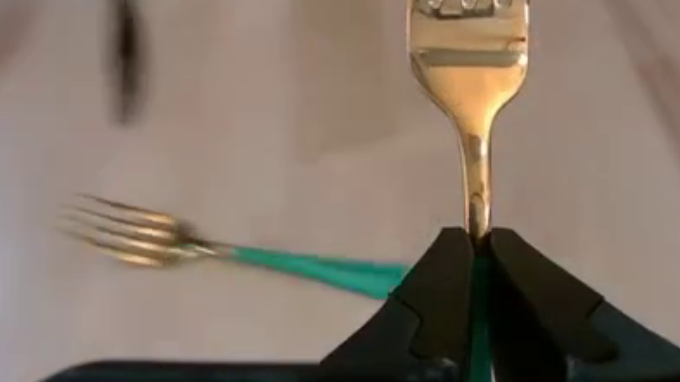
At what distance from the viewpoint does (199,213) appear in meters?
0.242

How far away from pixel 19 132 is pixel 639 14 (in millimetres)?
317

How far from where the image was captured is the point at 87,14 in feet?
1.197

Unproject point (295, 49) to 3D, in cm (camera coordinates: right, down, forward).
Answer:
(-2.1, -6.9, 27.4)

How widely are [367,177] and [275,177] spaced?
41 millimetres

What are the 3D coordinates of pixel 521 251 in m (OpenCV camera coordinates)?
(0.031, 0.010, 0.092)

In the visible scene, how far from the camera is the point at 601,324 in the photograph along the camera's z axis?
6.5 cm

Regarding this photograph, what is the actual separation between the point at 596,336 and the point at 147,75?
28.8cm

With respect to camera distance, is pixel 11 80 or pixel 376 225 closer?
pixel 376 225

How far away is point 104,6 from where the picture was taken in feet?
1.190

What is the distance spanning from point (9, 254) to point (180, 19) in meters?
0.148

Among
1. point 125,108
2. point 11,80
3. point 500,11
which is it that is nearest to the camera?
point 500,11

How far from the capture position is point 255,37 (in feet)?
0.953

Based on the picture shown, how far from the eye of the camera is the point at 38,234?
0.901 feet

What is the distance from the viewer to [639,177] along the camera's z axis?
0.576ft

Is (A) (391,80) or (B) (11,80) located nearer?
(A) (391,80)

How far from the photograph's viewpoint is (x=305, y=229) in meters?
0.218

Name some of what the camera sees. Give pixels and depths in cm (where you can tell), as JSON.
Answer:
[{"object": "fork", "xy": [471, 0], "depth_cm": 10.7}, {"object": "teal handle", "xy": [480, 379]}]
